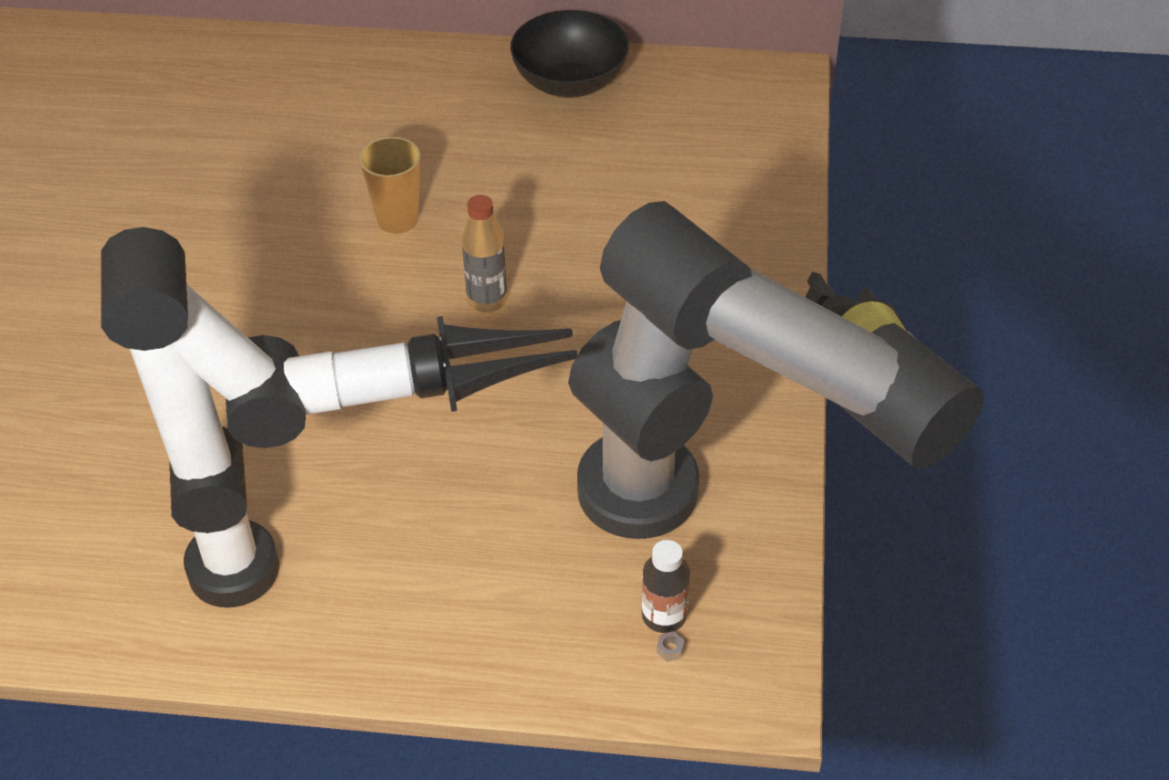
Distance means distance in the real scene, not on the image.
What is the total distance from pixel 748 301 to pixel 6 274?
3.329 feet

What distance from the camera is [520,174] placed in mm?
2203

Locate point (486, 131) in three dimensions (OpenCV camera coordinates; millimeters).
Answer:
(-135, -354, 2262)

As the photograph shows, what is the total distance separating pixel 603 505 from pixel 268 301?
54.1cm

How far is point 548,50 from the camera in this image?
2.358m

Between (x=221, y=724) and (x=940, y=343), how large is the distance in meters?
1.360

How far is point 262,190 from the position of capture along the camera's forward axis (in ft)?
7.175

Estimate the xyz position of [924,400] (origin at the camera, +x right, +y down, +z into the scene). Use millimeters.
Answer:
(331, 10, 1606)

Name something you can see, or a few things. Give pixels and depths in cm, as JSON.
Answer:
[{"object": "cup", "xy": [393, 182], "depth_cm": 205.1}, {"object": "bottle", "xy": [665, 588], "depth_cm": 166.5}]

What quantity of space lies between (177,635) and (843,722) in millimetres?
1049

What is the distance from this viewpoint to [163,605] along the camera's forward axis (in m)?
1.752

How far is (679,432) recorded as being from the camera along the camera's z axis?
1.708 m

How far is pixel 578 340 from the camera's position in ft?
6.568

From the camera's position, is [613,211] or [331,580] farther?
[613,211]

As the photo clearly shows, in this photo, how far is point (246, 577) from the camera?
5.683 ft

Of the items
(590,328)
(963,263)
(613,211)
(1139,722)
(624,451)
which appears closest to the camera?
(624,451)

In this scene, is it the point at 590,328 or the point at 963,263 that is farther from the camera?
the point at 963,263

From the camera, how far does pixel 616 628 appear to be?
1.728m
